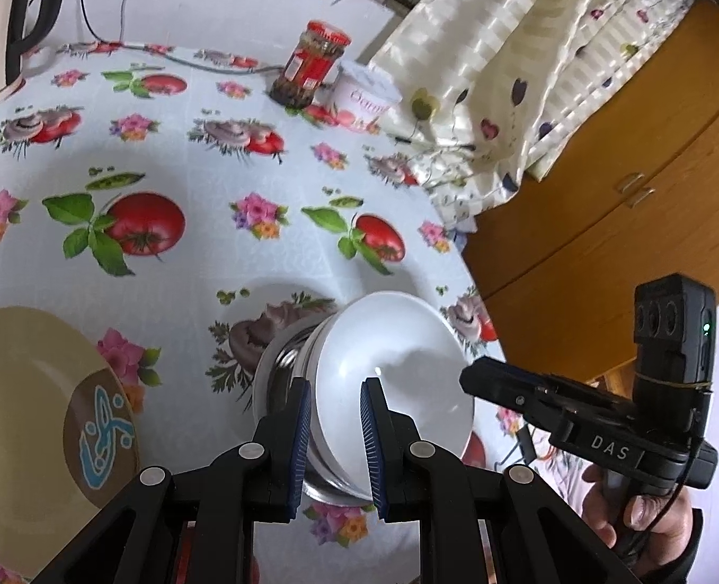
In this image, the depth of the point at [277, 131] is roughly 37.0 cm.
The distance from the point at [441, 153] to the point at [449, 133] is 5.1 cm.
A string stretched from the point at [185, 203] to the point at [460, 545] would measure 28.5 cm.
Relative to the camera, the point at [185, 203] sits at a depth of 24.1 cm.
